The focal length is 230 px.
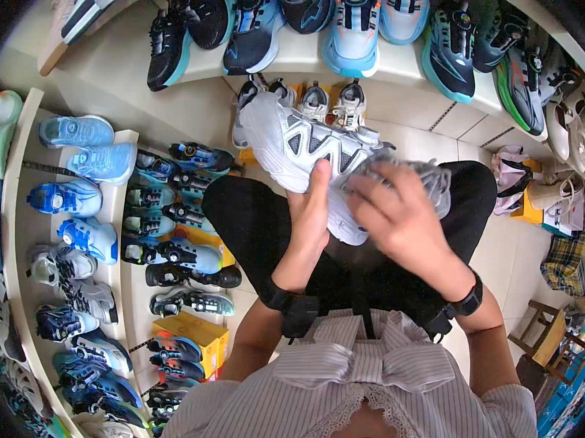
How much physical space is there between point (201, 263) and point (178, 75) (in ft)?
1.872

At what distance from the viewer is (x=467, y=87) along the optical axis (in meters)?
0.231

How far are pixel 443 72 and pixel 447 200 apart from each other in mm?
231

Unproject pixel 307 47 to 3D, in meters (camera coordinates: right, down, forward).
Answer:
(0.027, -0.330, 0.339)

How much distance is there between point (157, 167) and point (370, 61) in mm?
710

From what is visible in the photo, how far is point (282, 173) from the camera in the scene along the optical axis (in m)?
0.247

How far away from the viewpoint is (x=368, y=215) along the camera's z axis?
0.198 meters

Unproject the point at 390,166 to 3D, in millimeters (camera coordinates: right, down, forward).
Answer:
(95, -52, 200)

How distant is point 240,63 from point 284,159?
21.5cm

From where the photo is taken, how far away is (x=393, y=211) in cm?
18.8

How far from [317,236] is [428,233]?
13.0 cm

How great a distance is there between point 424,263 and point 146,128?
0.786 metres

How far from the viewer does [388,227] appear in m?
0.188

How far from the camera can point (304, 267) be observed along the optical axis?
0.908 ft

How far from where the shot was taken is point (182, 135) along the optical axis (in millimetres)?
631

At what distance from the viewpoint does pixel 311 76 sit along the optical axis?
68.4 cm

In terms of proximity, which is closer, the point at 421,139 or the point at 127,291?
the point at 127,291

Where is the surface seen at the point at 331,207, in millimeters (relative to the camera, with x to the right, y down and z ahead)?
(49, -15, 276)

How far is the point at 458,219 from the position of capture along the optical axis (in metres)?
0.385
